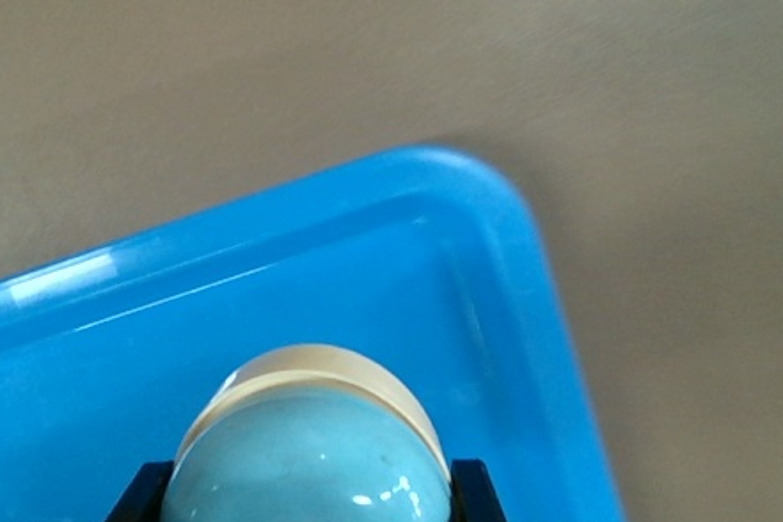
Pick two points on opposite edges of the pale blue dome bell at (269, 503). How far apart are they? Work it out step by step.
True size ≈ 5.5 cm
Edges: (162, 503), (451, 503)
Size in pixels = 451 - 162 = 289 px
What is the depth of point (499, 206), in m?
0.200
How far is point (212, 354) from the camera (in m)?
0.237
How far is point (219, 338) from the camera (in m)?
0.236
